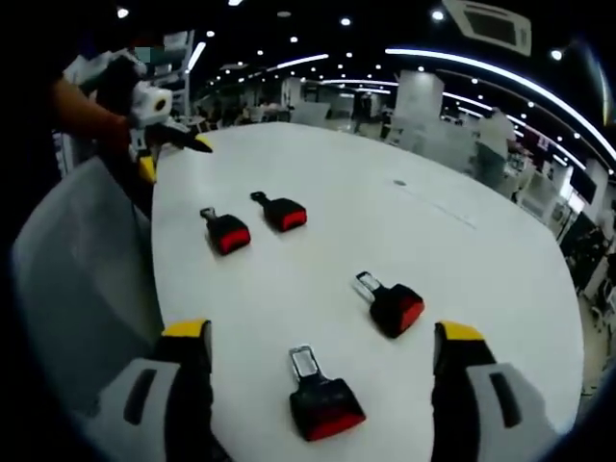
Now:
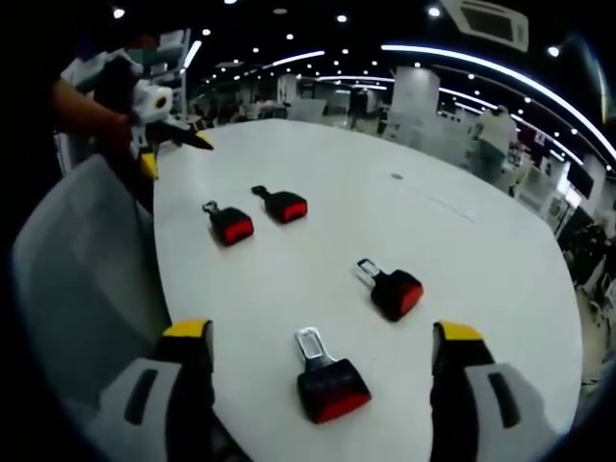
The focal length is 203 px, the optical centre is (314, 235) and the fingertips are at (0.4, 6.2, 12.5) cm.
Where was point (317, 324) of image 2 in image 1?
[312, 340]
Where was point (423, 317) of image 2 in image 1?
[423, 332]
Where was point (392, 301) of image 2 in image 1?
[391, 318]
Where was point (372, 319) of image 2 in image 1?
[371, 335]
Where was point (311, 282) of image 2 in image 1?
[308, 295]
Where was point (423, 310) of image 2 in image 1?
[423, 325]
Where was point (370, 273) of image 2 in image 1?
[369, 287]
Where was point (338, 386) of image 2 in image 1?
[332, 404]
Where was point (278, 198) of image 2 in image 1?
[277, 205]
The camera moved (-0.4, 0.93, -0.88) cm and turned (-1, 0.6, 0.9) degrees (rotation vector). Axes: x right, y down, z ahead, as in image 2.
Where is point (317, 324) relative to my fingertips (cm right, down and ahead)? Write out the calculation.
Match in image 1: (312, 340)
Lens distortion: too large to triangulate
Estimated depth ≈ 19.0 cm
Right of the camera ≈ 0.3 cm
Down from the camera ≈ 9.0 cm
Offset = (right, down, depth) − fingertips = (0.3, 9.0, 19.0) − (0.4, 6.2, 12.5) = (-0.1, 2.8, 6.5) cm
Would closing now pinch that exact spot? no
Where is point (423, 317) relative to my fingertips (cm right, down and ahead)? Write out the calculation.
Match in image 1: (423, 332)
Lens distortion: too large to triangulate
Estimated depth ≈ 19.7 cm
Right of the camera ≈ 12.8 cm
Down from the camera ≈ 9.5 cm
Offset = (right, down, depth) − fingertips = (12.8, 9.5, 19.7) − (0.4, 6.2, 12.5) = (12.4, 3.3, 7.2) cm
Would closing now pinch that exact spot? no
